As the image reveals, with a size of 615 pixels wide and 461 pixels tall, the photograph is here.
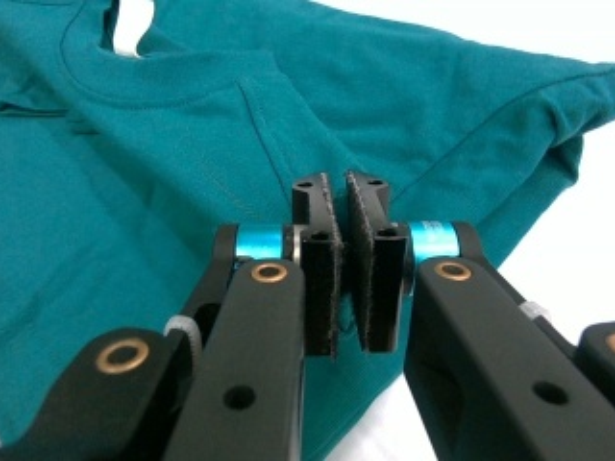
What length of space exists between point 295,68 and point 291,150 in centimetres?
5.3

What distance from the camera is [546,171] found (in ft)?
0.478

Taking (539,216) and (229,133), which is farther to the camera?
(229,133)

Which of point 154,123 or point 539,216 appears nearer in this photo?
point 539,216

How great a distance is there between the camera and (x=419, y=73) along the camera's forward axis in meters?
0.169

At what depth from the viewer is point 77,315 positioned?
0.145 meters

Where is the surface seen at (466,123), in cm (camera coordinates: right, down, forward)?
(5.7, -3.8, 15.1)

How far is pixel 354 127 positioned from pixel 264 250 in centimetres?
9.3

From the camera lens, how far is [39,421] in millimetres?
48

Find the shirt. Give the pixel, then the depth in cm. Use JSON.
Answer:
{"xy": [41, 221], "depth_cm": 17.3}

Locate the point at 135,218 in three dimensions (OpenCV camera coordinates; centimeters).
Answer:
(-6.9, -0.5, 16.6)

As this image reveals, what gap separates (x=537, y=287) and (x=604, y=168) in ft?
0.203

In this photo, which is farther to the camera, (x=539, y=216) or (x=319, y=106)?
(x=319, y=106)

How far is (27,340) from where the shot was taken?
14.1cm

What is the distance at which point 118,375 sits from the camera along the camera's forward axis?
0.177 feet

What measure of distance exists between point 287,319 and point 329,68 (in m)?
0.145

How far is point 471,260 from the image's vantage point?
0.277 feet

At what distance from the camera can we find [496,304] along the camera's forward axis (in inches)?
2.57
